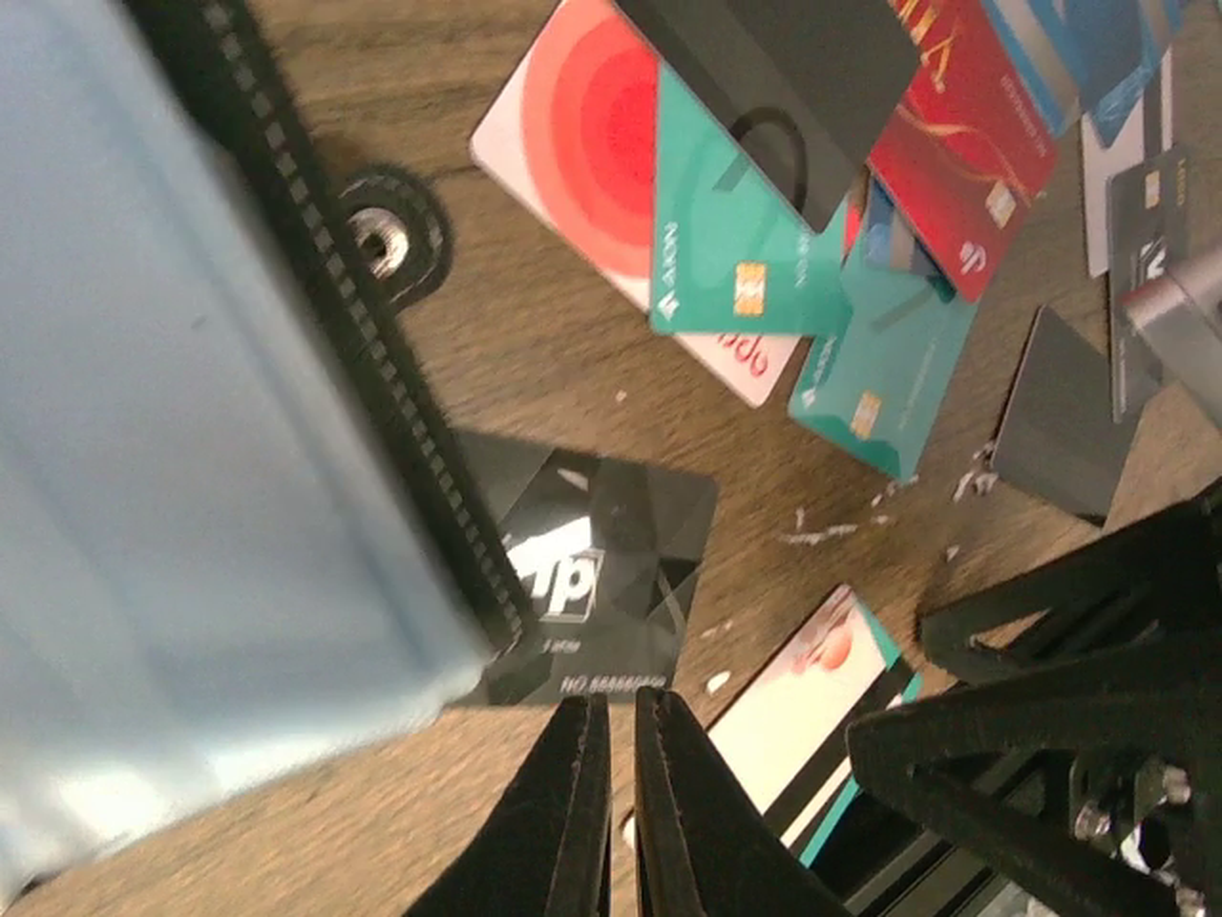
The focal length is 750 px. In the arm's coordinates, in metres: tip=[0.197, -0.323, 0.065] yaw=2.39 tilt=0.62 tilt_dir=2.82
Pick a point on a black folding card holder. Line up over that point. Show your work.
Black folding card holder: at (172, 478)
Going straight down, the gripper lands at: (526, 657)
Error right in the image ≈ -0.045 m
Error up in the image ≈ 0.033 m
Image right, in the arm's axes = (cos(yaw), sin(yaw)) = (cos(2.39), sin(2.39)) = (-0.731, 0.683)
Image up, in the arm's axes = (-sin(yaw), cos(yaw)) = (-0.683, -0.731)
Move = error right · image right + error up · image up = -0.045 · (-0.731, 0.683) + 0.033 · (-0.683, -0.731) = (0.010, -0.055) m
New position = tip + move = (0.197, -0.323) + (0.010, -0.055) = (0.207, -0.378) m
Length of the move = √(0.010² + (-0.055)²) = 0.056 m
Lined up before the move (within 0.02 m)? 0.056 ≥ 0.02, so no
